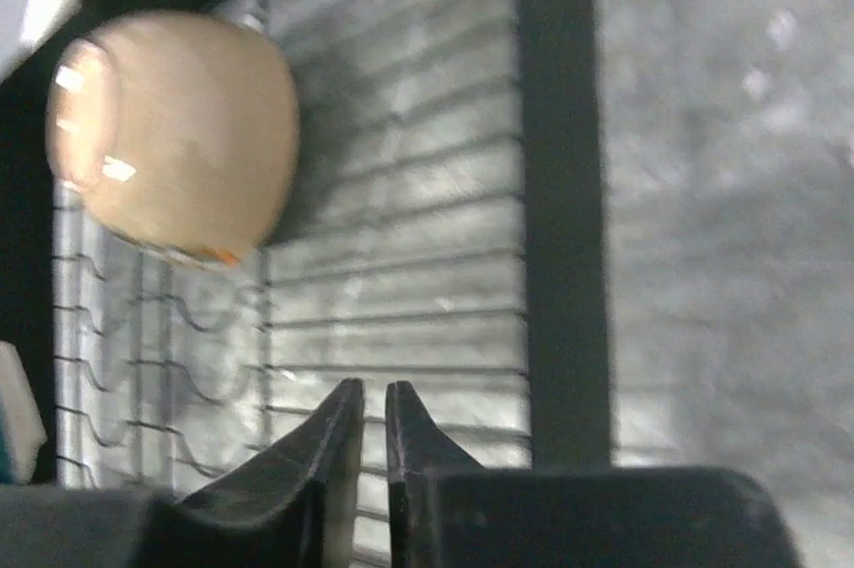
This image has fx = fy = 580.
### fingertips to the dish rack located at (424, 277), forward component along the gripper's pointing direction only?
About 0.077 m.

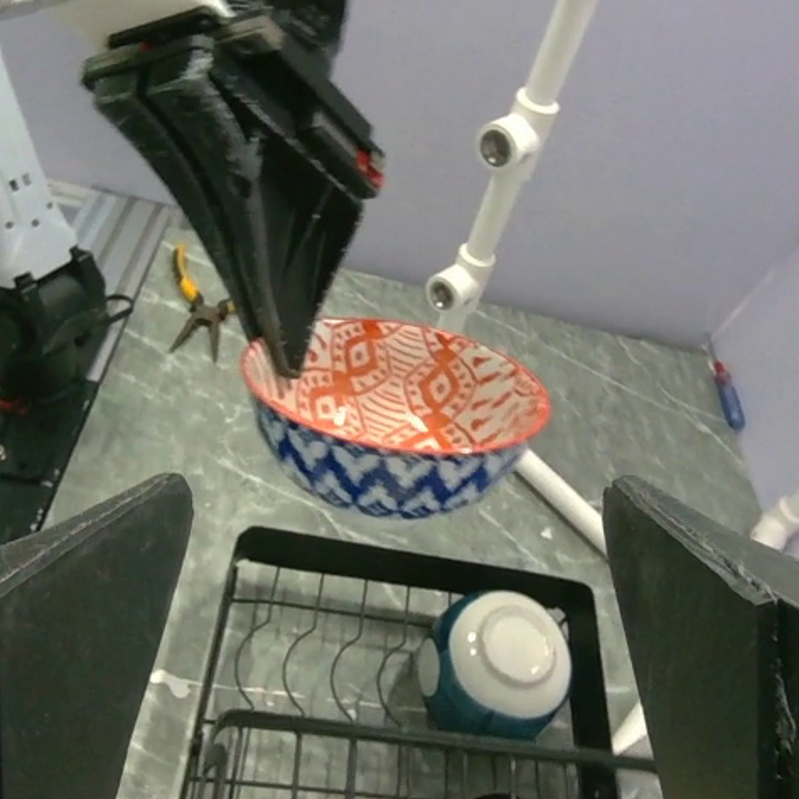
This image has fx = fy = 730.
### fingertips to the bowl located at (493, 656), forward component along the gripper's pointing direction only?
About 0.111 m.

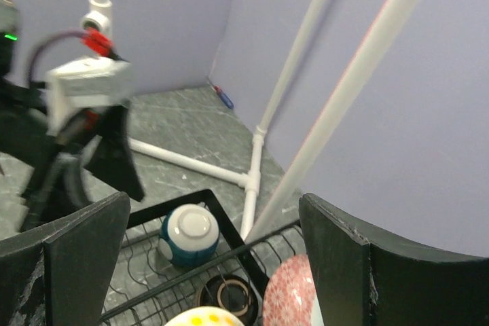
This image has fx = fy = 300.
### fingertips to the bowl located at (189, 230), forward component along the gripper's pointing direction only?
About 0.156 m.

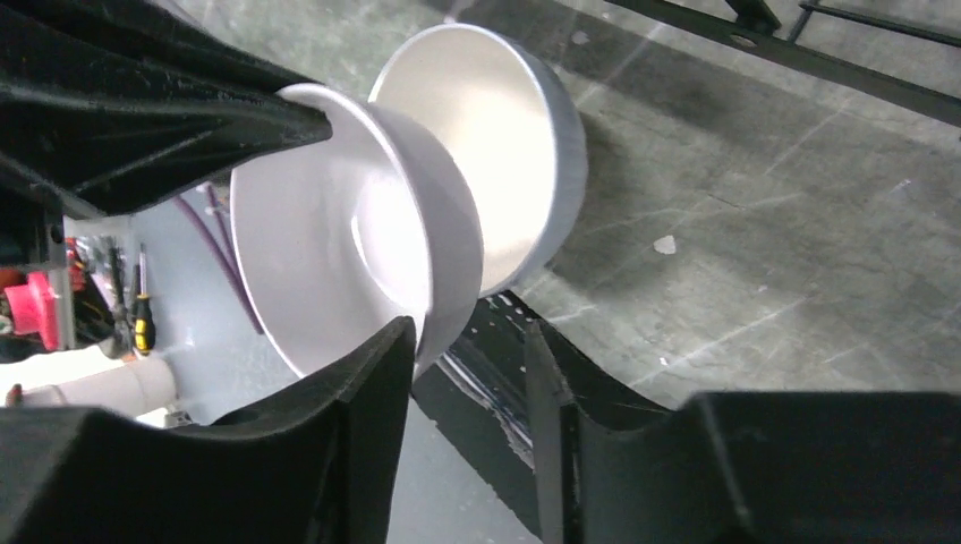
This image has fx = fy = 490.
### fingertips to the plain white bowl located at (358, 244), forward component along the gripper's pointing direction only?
About 0.065 m.

